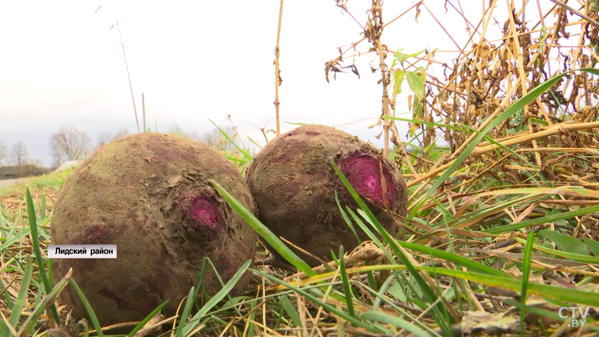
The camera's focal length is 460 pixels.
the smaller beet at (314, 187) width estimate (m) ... 0.109
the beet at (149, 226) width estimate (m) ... 0.111
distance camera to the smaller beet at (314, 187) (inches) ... 14.0
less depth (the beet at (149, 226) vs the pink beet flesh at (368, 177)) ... beet
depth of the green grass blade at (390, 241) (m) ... 0.228
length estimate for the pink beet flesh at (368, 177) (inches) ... 2.1
